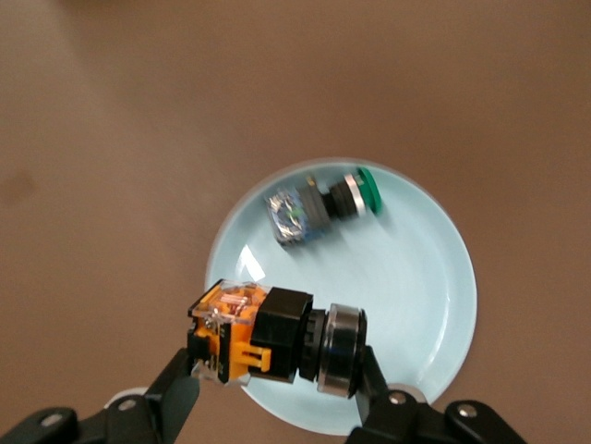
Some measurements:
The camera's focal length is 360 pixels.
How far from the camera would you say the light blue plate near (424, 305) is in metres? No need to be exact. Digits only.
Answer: 0.25
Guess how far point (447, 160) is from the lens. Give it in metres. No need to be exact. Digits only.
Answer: 0.28
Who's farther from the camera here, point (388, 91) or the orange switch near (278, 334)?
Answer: point (388, 91)
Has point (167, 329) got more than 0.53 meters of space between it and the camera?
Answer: no
